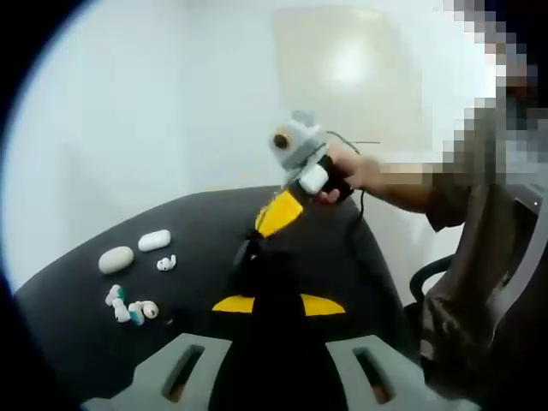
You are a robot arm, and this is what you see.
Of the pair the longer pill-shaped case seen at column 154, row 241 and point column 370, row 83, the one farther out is point column 370, row 83.
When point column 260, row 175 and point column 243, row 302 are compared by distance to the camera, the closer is point column 243, row 302.
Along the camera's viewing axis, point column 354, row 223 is 0.262 m out.
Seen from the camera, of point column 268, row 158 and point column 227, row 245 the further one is point column 268, row 158.
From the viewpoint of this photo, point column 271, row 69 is 0.587 m away.
